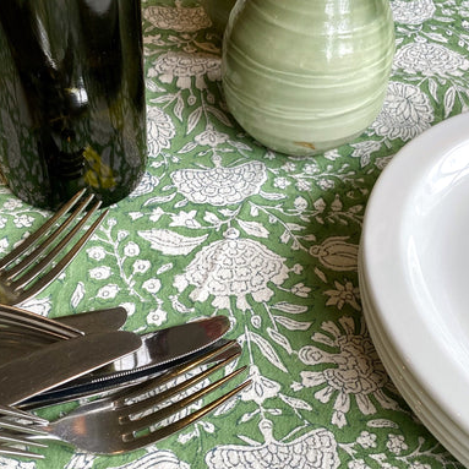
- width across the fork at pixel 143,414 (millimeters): 23
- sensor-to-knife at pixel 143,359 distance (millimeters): 428
